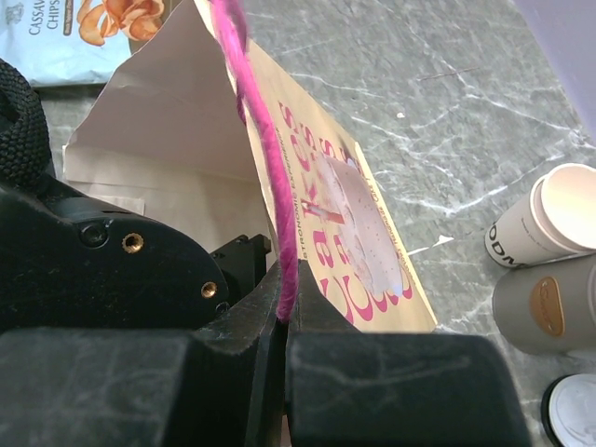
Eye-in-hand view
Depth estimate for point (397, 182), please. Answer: Its depth is about 47.0 cm.
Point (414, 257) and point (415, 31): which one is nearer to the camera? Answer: Point (414, 257) is closer.
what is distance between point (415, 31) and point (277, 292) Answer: Looks like 55.9 cm.
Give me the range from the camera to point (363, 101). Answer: It's 49.6 cm away.
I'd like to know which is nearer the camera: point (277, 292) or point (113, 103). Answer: Point (277, 292) is nearer the lens.
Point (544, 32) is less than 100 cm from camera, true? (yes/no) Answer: Yes
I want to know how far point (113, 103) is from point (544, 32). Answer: About 64.1 cm apart.
